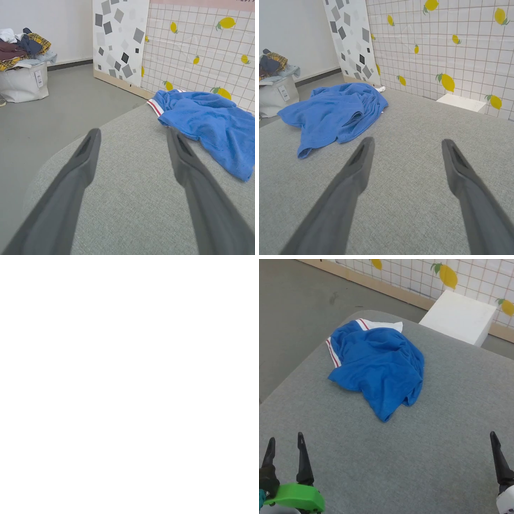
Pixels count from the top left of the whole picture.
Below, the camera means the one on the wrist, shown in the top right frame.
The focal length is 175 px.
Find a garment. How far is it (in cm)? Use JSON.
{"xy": [334, 113], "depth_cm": 34.9}
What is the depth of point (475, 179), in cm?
7.8
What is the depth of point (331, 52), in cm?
194.9
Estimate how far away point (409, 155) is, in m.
0.270
